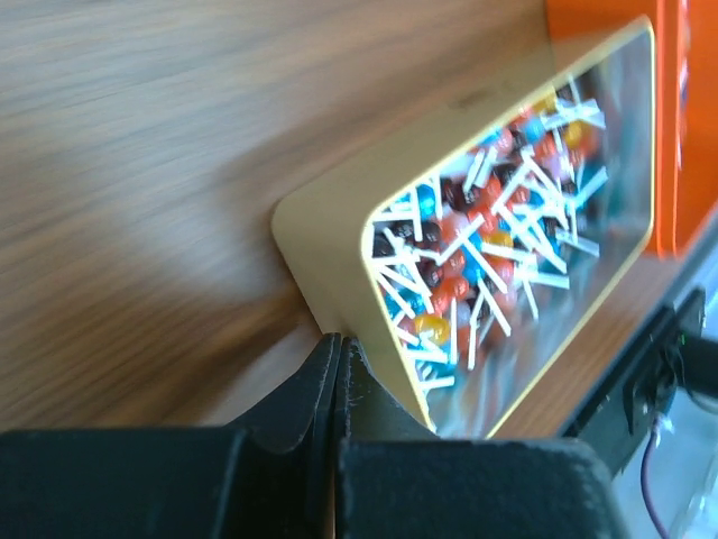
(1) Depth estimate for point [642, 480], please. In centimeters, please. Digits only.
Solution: 51.5
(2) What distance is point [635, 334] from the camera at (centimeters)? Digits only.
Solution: 42.6
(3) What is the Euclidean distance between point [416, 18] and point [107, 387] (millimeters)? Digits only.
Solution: 173
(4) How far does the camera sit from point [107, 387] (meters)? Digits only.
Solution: 0.128
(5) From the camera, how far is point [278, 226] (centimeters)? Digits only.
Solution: 14.6
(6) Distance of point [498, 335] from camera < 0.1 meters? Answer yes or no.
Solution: no
